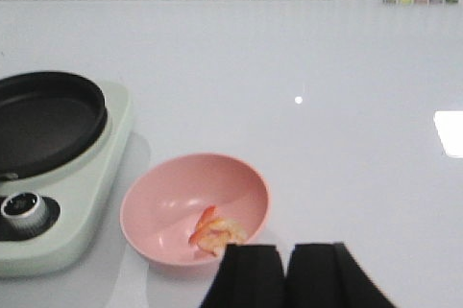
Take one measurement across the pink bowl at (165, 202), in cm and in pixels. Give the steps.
True size ≈ 13.0 cm
Edges: (131, 243), (258, 173)
Size in the image = sqrt((258 - 131)^2 + (243 - 173)^2) = 145 px
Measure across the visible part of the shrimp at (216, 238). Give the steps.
True size ≈ 3.6 cm
Edges: (209, 251), (228, 218)
Size in the image = sqrt((228 - 209)^2 + (251 - 218)^2) = 38 px
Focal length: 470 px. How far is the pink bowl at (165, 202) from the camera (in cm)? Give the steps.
Depth = focal length * true size / size in the image = 470 * 13.0 / 145 = 42.1 cm
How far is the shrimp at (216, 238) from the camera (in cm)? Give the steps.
Depth = focal length * true size / size in the image = 470 * 3.6 / 38 = 44.5 cm
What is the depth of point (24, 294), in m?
0.43
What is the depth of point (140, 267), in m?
0.45
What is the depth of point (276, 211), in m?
0.49
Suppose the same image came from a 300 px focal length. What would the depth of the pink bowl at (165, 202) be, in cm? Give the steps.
Depth = focal length * true size / size in the image = 300 * 13.0 / 145 = 26.9 cm
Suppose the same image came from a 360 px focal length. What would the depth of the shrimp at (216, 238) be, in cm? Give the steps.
Depth = focal length * true size / size in the image = 360 * 3.6 / 38 = 34.1 cm
